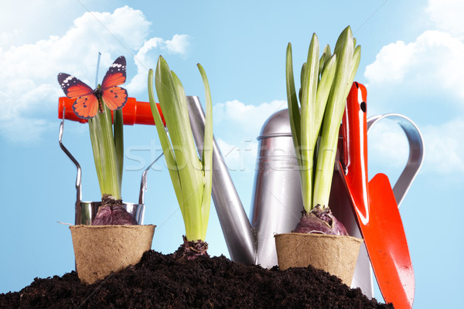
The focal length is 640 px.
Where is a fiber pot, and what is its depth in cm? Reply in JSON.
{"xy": [108, 249], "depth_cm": 55.8}
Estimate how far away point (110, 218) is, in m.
0.58
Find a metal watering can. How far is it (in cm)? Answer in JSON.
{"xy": [287, 191], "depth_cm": 67.5}
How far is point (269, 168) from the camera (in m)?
0.68
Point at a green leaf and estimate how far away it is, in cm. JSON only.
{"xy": [332, 117], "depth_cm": 62.0}
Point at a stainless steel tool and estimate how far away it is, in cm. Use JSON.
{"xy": [93, 206], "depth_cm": 62.3}
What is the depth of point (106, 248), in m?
0.56
